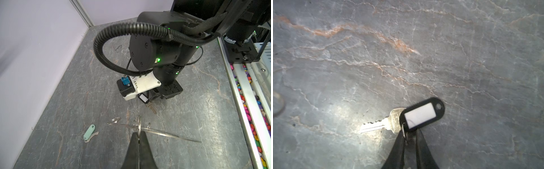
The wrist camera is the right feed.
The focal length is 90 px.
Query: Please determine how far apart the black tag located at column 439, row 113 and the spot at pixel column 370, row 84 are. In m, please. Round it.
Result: 0.08 m
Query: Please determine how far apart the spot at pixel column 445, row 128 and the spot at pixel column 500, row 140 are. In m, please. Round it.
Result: 0.06 m
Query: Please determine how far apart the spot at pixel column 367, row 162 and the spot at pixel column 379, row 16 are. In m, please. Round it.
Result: 0.15 m
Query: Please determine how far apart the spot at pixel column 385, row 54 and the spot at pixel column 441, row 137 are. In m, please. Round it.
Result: 0.10 m
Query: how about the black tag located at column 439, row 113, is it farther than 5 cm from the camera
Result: Yes
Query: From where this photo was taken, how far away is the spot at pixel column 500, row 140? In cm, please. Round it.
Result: 10 cm
